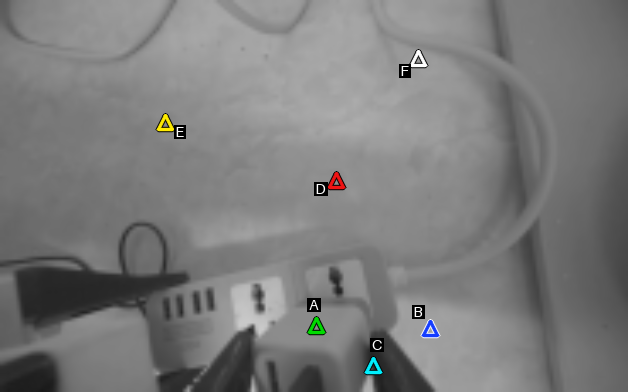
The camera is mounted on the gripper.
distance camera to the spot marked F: 163 mm.
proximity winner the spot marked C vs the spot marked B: The spot marked C.
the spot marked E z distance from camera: 190 mm.
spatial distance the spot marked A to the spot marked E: 199 mm.
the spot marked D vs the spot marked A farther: The spot marked D.
